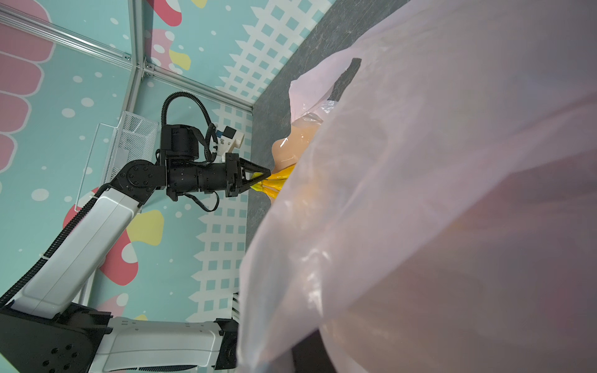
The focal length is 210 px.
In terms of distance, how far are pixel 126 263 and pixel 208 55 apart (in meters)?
0.67

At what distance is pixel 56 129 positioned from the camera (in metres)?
0.60

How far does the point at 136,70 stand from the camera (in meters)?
0.72

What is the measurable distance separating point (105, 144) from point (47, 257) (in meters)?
0.47

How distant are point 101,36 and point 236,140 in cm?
60.1

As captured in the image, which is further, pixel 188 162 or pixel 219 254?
pixel 219 254

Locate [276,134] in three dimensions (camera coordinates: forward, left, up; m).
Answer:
(0.674, 0.057, 0.135)

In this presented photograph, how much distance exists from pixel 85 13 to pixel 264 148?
2.002ft

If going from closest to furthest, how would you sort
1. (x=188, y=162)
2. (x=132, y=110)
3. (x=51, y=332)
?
(x=51, y=332) → (x=188, y=162) → (x=132, y=110)

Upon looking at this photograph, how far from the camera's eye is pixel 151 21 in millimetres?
611

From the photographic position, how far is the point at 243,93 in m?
0.89

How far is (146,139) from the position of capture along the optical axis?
0.66 meters

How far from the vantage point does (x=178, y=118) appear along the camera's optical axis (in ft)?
2.61

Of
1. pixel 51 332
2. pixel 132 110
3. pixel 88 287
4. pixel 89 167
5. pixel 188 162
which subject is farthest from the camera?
pixel 132 110

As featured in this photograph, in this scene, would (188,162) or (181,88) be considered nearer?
(188,162)

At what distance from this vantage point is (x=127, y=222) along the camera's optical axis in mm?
356

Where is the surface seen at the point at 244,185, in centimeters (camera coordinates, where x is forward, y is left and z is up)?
(45.3, 10.7, -1.3)

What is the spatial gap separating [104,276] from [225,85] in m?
0.71

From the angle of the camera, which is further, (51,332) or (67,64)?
(67,64)

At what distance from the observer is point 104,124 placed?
655mm

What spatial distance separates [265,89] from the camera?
0.81 m

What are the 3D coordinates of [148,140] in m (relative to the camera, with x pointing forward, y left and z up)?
(0.666, 0.465, 0.116)

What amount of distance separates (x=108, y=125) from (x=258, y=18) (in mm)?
557
